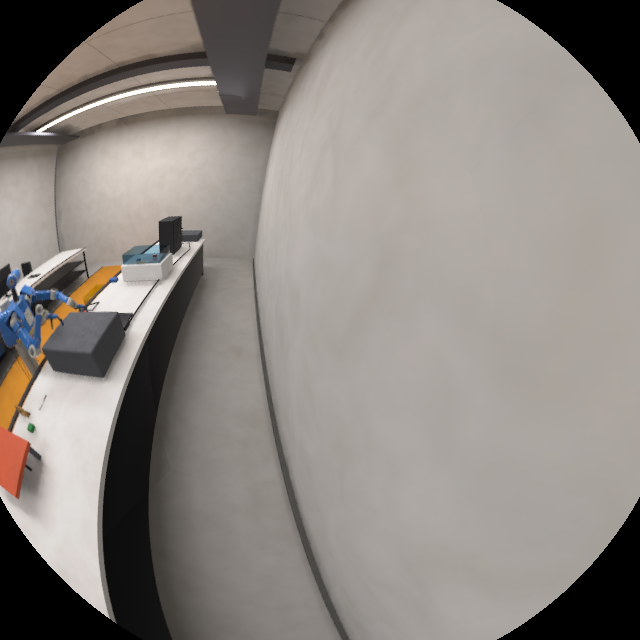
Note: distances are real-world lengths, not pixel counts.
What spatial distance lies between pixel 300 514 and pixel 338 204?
1.933 metres

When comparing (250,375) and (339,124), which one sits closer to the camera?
(339,124)

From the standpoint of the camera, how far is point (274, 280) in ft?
6.259

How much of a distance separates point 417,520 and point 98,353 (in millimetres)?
1777

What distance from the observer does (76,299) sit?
243.6 cm

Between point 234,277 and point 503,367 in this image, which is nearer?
point 503,367

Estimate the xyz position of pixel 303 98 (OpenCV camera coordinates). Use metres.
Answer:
(-0.144, -1.939, 1.228)

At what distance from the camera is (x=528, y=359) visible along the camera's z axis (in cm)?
17.1

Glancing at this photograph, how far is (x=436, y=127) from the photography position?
0.827 ft

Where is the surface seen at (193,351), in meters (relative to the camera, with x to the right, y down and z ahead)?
(-1.579, 0.393, 2.423)

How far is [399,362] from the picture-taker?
0.404 meters

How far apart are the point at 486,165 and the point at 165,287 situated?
2751mm

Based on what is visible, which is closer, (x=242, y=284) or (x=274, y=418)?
(x=274, y=418)

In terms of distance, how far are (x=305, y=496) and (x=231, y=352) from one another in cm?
196.1

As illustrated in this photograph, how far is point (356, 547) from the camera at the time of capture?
0.468m

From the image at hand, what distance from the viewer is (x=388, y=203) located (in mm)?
420

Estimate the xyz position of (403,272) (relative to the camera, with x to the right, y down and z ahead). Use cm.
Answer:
(15.9, -9.1, 39.3)

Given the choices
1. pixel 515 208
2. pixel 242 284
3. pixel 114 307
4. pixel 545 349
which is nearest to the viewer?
pixel 545 349

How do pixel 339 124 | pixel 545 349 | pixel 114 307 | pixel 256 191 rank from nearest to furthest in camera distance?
pixel 545 349, pixel 339 124, pixel 114 307, pixel 256 191

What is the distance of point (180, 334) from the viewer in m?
2.605

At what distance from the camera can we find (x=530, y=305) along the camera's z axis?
17.1cm

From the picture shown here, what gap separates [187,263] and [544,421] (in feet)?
11.552

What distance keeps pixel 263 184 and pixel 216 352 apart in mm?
4208
